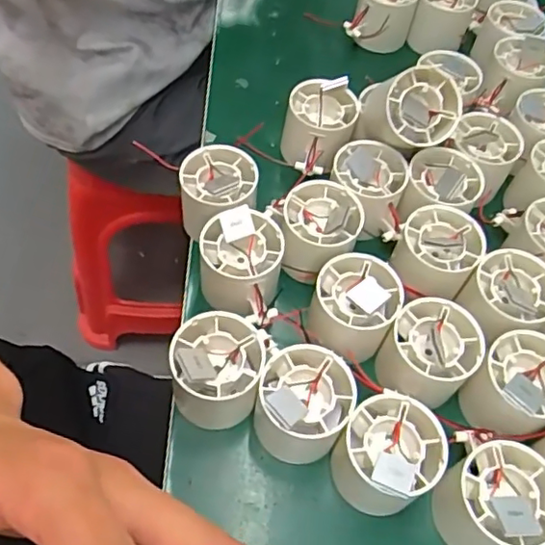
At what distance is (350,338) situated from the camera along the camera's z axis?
362mm

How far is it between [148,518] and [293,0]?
0.546m

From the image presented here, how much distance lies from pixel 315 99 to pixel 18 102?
1.440ft

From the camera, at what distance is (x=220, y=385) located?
0.335 metres

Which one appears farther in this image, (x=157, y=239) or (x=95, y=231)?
(x=157, y=239)

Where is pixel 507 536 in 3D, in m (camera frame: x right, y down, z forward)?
(0.116, 0.130, 0.301)

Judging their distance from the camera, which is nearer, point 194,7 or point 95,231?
point 194,7

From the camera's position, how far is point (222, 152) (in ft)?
1.374

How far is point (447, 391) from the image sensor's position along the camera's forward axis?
38.2 centimetres

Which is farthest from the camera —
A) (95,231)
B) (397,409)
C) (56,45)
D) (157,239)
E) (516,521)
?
(157,239)

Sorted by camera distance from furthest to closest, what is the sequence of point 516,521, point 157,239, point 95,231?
1. point 157,239
2. point 95,231
3. point 516,521

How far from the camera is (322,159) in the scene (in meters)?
0.453

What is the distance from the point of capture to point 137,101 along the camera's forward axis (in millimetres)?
701

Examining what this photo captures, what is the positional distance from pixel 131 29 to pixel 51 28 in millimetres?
92

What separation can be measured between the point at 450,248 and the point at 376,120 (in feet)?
0.359

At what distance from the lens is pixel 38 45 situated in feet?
2.158

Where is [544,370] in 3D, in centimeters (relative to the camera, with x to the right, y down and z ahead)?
(16.3, 5.8, 36.1)

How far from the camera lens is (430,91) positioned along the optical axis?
0.410 meters

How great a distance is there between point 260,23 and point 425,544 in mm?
485

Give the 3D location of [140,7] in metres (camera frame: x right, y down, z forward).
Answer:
(-0.150, -0.301, 0.664)

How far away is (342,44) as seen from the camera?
562 mm

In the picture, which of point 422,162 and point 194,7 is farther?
point 194,7

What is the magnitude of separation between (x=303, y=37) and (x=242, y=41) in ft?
0.198
